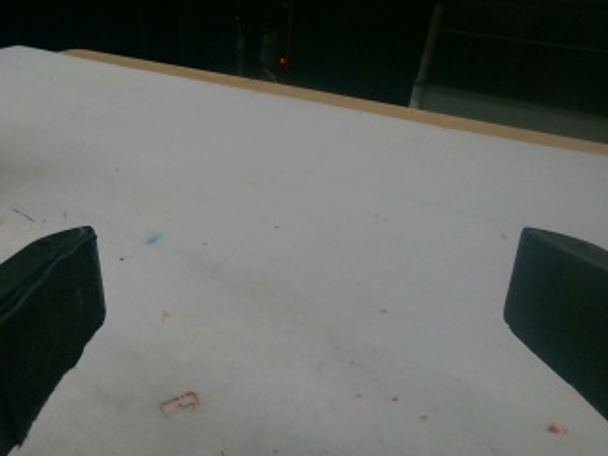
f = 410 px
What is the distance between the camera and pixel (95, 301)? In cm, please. about 7.9cm
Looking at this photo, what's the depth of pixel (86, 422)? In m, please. about 0.141m
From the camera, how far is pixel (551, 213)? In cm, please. about 29.7cm
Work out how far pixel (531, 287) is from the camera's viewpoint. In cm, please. about 9.7cm
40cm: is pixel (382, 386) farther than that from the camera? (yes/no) no
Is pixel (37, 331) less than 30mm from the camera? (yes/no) no
